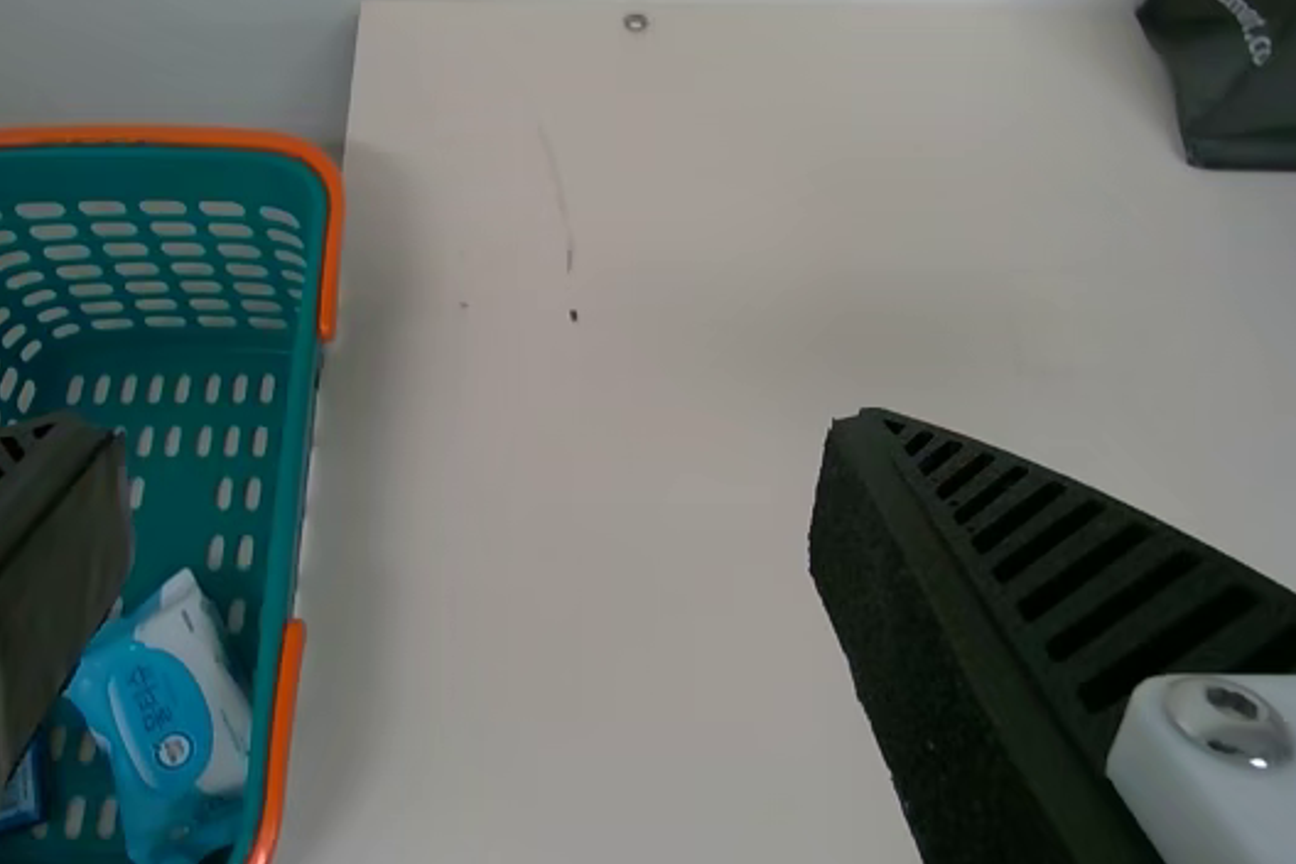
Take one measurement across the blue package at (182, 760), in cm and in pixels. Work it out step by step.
Physical size ≈ 12.9 cm
Opposite edges: (127, 616), (216, 847)
Size in pixels = √((216 - 127)² + (847 - 616)²) = 248 px
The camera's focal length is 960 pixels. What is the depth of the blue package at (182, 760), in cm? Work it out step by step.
Depth = focal length · physical size / size in pixels = 960 · 12.9 / 248 = 49.9 cm
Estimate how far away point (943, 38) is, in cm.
58.6
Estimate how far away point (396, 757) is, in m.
0.404
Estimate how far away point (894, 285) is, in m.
0.507
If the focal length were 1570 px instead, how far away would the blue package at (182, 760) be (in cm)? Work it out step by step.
Depth = focal length · physical size / size in pixels = 1570 · 12.9 / 248 = 81.7 cm
